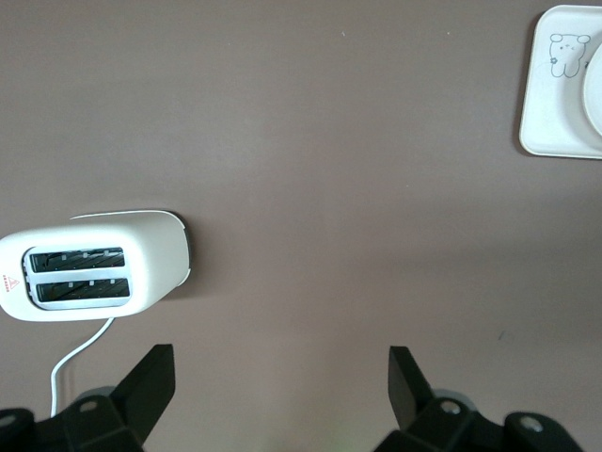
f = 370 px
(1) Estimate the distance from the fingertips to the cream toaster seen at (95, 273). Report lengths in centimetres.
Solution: 42.8 centimetres
